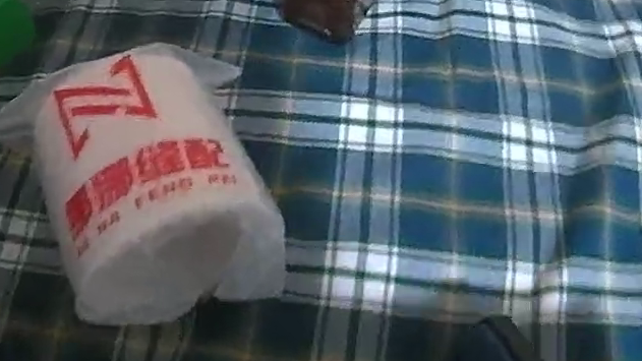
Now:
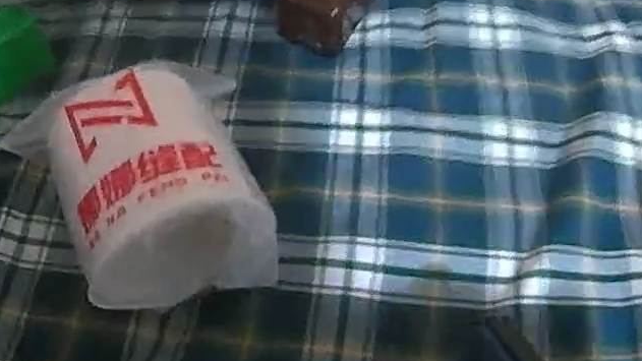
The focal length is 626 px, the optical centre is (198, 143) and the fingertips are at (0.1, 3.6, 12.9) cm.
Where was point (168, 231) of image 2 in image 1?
[169, 238]
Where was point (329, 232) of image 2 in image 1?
[337, 237]
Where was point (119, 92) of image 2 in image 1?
[115, 78]
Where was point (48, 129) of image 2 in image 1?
[33, 114]
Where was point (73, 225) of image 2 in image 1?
[58, 222]
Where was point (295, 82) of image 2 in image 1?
[301, 71]
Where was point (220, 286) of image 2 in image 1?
[222, 296]
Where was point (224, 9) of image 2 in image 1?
out of view
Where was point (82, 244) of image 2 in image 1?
[69, 246]
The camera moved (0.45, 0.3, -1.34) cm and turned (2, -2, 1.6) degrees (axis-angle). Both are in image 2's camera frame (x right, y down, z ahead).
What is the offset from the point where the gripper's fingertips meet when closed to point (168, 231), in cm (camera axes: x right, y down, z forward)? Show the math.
Match in image 1: (169, 238)
Lens distortion: small
With the camera's turn undone = (169, 238) rotated by (-2, 2, -1.6) degrees = (194, 261)
Shift in y = 261 - 231 = 30 px
Pixels from centre = 261 - 143 = 118 px
Depth = (focal length · move down - pixels from centre · move ahead) / shift = (626 · 0.3 - 118 · (-1.34)) / 30 = (187.8 - (-158.12)) / 30 = 345.92 / 30 = 11.5 cm
Right of the camera = (x - centre x) · depth / focal length = (168 - 198) · 11.5 / 626 = -0.6 cm
Down from the camera = (y - centre y) · depth / focal length = (231 - 143) · 11.5 / 626 = 1.6 cm
From the fingertips = (right, down, depth) - fingertips = (-0.6, 1.6, 11.5) - (0.1, 3.6, 12.9) = (-0.7, -2.0, -1.4) cm
Would the fingertips close on that exact spot? no
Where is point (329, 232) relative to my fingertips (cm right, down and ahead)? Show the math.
Match in image 1: (337, 237)
Lens distortion: small
With the camera's turn undone = (337, 237) rotated by (-2, 2, -1.6) degrees = (364, 256)
Shift in x = 364 - 329 = 35 px
Pixels from centre = 364 - 198 = 166 px
Depth = (focal length · move right - pixels from centre · move ahead) / shift = (626 · 0.45 - 166 · (-1.34)) / 35 = (281.7 - (-222.44)) / 35 = 504.14 / 35 = 14.4 cm
Right of the camera = (x - centre x) · depth / focal length = (329 - 198) · 14.4 / 626 = 3.0 cm
Down from the camera = (y - centre y) · depth / focal length = (232 - 143) · 14.4 / 626 = 2.0 cm
From the fingertips = (right, down, depth) - fingertips = (3.0, 2.0, 14.4) - (0.1, 3.6, 12.9) = (2.9, -1.6, 1.5) cm
Would the fingertips close on that exact spot? no
